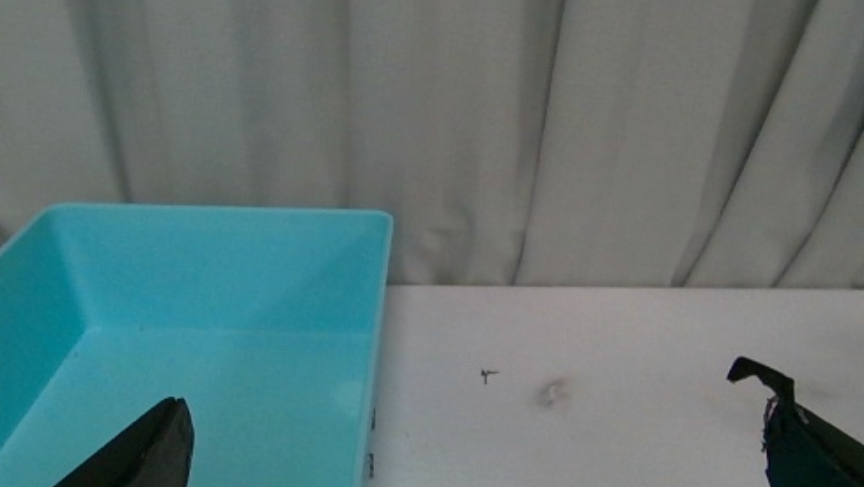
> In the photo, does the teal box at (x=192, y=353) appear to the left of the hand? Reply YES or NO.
YES.
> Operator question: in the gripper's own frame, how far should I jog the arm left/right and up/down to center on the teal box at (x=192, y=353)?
159 millimeters left, 247 millimeters down.
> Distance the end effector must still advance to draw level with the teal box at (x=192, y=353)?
328 millimeters.
